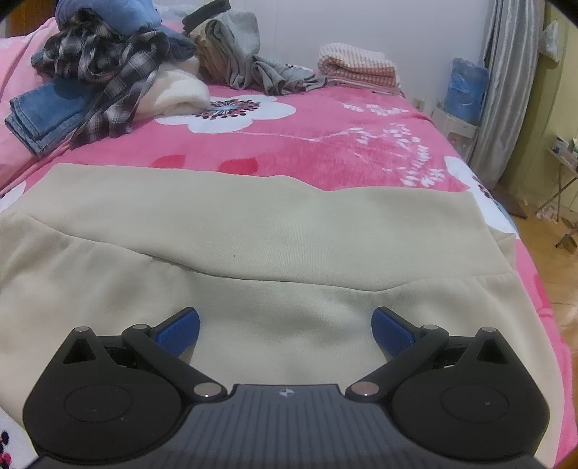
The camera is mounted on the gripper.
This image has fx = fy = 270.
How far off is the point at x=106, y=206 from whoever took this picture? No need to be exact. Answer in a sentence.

The camera is separated from the point at x=106, y=206 by 178 millimetres.

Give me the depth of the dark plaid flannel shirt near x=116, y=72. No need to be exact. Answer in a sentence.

The z-distance from the camera to the dark plaid flannel shirt near x=116, y=72 is 321 millimetres.

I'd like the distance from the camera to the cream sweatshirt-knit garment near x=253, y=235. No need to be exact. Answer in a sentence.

From the lens, the cream sweatshirt-knit garment near x=253, y=235 is about 163 millimetres away.

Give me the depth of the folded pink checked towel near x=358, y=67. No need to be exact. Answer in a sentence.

From where the picture was taken, the folded pink checked towel near x=358, y=67 is about 609 millimetres away.

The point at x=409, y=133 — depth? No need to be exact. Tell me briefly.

The point at x=409, y=133 is at a depth of 396 millimetres.

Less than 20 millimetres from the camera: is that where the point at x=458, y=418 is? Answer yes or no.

no

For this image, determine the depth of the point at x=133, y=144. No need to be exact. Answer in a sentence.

From the lens, the point at x=133, y=144 is about 331 millimetres away.

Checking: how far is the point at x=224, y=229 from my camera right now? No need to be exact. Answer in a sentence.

In this image, the depth of the point at x=224, y=229 is roughly 163 millimetres.

